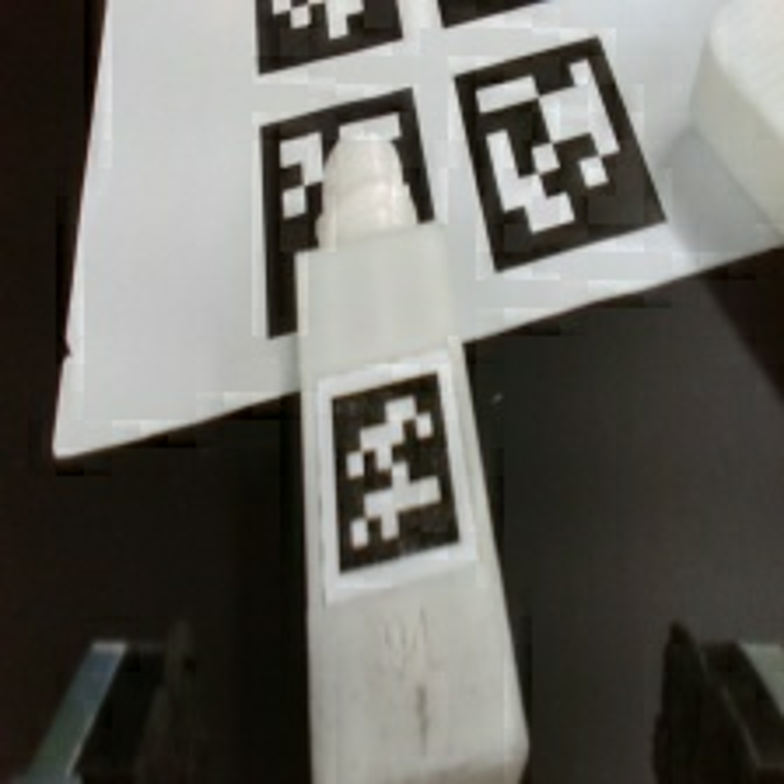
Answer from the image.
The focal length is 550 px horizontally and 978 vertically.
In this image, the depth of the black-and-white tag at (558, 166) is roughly 160 millimetres.
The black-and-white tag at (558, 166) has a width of 47 millimetres.
